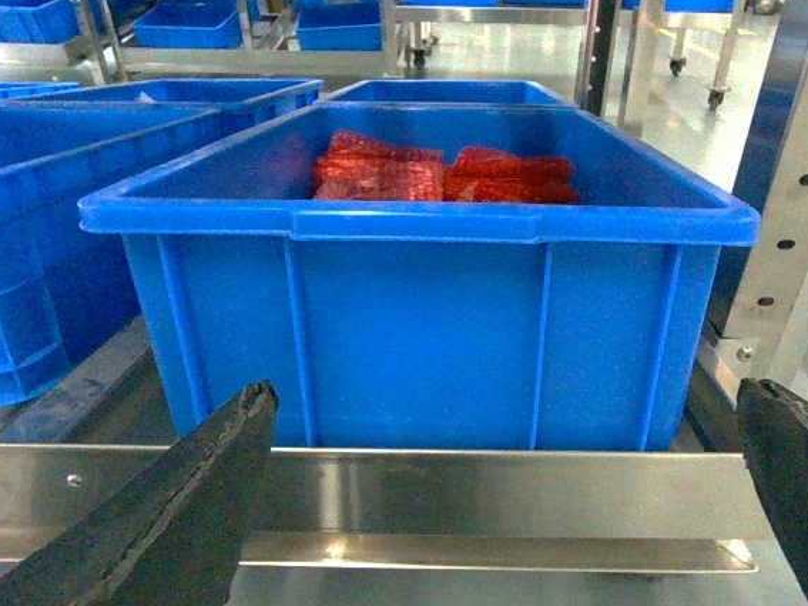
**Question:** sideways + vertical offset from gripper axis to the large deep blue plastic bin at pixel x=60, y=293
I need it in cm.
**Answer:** 30.5 cm to the left, then 15.3 cm down

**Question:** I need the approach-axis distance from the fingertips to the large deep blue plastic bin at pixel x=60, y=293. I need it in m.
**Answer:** 0.277 m

